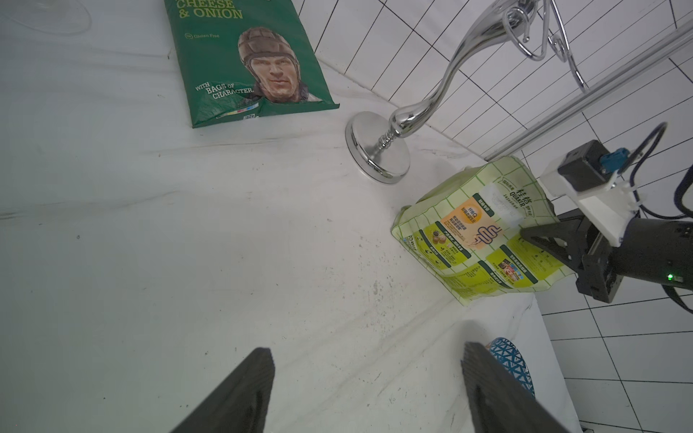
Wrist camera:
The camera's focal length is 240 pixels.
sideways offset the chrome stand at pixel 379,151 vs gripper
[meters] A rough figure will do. right: 0.05 meters
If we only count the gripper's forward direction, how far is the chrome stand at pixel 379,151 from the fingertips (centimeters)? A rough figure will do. 40 centimeters
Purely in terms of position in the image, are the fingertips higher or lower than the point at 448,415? higher
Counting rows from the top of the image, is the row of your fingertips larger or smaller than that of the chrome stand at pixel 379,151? larger
